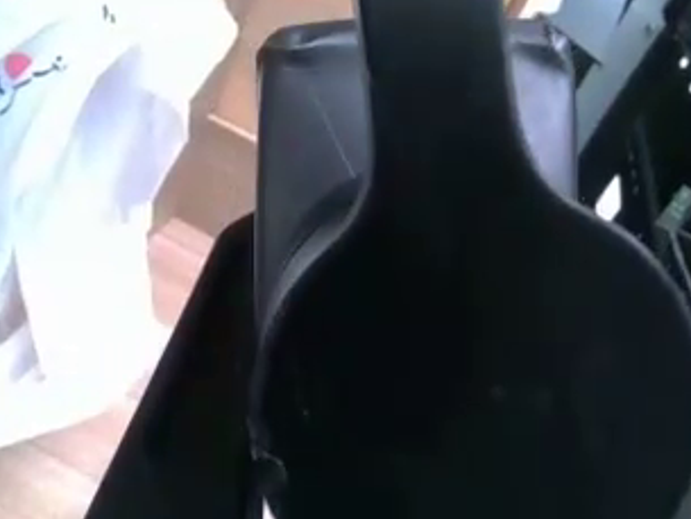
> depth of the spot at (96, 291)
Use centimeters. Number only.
53.1
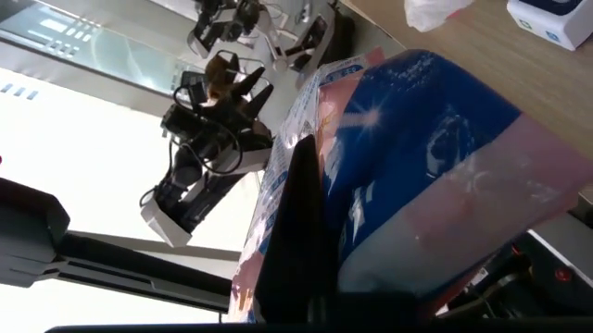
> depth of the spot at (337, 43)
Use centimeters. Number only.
204.6
